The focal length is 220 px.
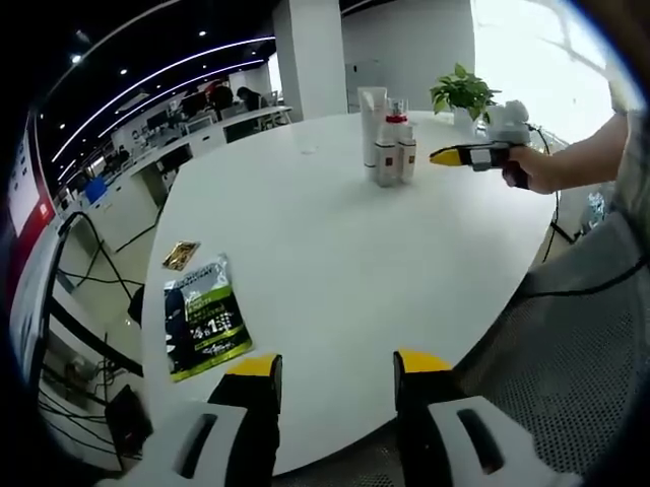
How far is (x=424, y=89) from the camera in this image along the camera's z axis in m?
1.921

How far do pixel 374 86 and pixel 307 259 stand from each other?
3428mm

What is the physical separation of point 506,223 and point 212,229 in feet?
1.727

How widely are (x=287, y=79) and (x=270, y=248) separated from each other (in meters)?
2.967

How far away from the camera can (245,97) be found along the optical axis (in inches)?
93.90

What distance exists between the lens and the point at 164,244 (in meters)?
0.332

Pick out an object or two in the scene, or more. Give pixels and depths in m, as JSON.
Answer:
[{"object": "dark green packet", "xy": [203, 318], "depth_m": 0.211}, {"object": "white table", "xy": [325, 244], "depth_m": 0.283}]

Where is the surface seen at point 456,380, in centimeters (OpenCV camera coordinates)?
(5.1, 5.2, 6.8)

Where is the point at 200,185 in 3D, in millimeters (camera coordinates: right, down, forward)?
(-390, -208, 510)

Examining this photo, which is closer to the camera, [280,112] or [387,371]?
[387,371]

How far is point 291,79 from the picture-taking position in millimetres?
1996

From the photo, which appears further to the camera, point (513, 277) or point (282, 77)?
point (282, 77)

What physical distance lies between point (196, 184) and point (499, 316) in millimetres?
752

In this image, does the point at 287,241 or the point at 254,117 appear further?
the point at 254,117

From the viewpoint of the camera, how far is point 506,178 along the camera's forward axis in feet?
0.856

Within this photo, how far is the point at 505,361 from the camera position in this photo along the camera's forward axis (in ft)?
0.489

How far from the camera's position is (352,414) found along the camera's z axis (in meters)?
0.141

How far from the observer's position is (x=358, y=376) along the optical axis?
165mm
